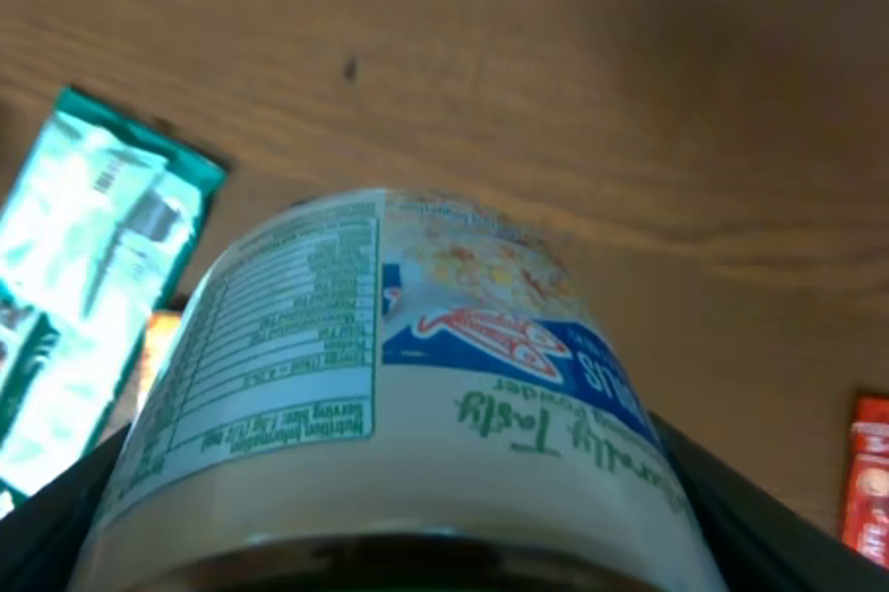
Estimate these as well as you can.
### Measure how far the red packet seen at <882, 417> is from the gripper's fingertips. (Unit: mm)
approx 440 millimeters

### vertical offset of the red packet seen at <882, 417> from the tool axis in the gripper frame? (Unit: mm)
It's 194 millimeters down in the gripper's frame.

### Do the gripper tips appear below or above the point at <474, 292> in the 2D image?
The gripper tips appear below the point at <474, 292> in the 2D image.

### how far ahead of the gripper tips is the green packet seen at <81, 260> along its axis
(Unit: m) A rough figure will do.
Looks like 0.30 meters.

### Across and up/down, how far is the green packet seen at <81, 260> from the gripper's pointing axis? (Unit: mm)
It's 196 millimeters left and 113 millimeters down.

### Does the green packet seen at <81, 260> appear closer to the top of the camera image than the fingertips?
Yes.

